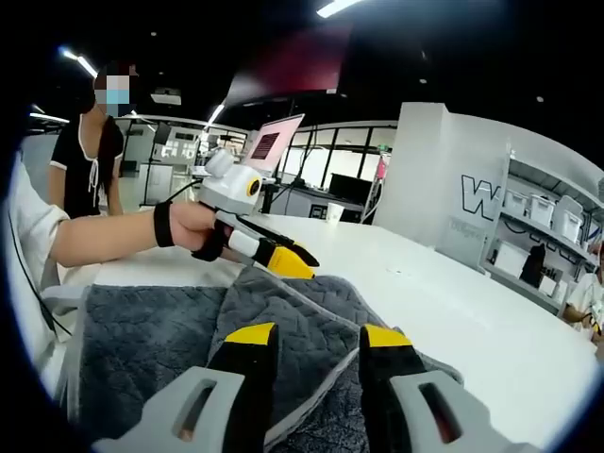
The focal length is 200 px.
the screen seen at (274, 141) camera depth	66cm
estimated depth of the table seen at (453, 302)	35cm
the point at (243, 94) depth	64cm
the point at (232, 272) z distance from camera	28cm
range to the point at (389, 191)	257cm
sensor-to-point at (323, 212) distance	247cm
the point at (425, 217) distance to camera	226cm
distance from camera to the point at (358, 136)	391cm
